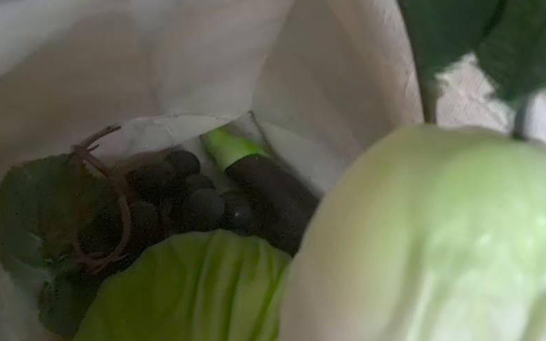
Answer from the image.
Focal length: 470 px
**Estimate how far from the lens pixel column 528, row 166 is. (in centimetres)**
6 centimetres

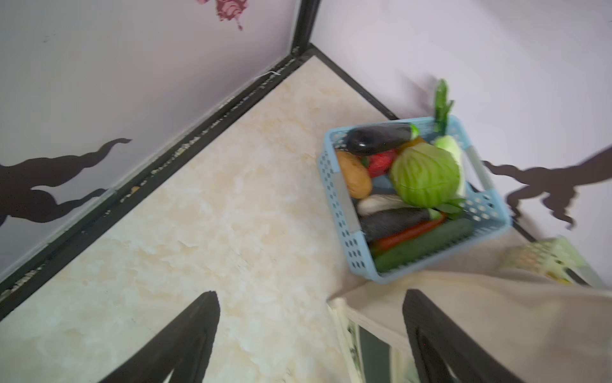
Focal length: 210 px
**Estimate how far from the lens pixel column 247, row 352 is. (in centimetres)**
27 centimetres

